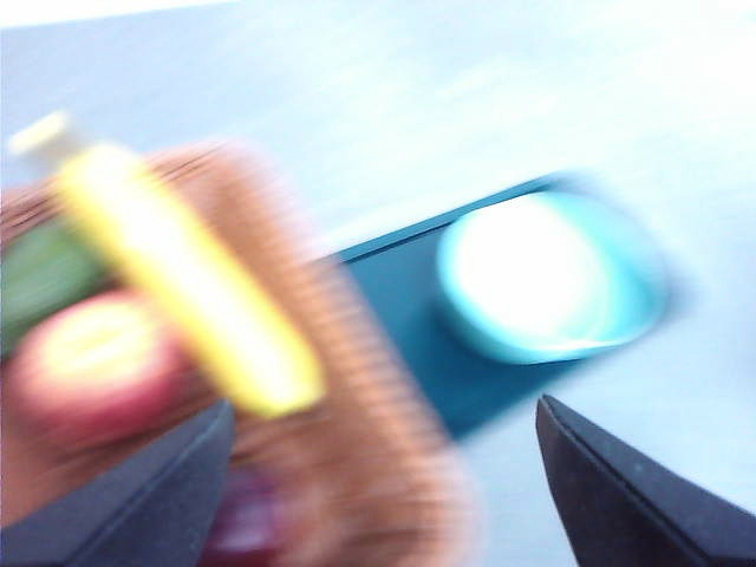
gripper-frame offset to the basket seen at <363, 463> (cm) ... 1.4 left, 11.9 down and 13.0 forward
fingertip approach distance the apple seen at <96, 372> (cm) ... 10.5
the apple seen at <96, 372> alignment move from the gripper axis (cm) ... 13.0 left and 5.0 down
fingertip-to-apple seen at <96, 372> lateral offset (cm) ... 13.0 left
